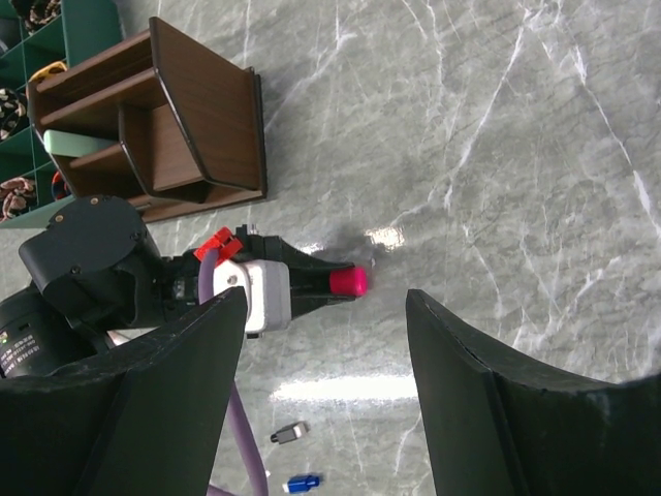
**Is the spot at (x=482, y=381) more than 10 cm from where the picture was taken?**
No.

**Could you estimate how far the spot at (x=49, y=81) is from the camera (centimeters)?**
40.3 cm.

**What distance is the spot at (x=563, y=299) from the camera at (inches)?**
12.7 in.

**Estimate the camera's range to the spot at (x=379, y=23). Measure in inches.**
15.5 in.

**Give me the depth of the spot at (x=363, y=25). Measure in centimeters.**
40.2 cm.

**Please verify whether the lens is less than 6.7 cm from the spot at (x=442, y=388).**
No.

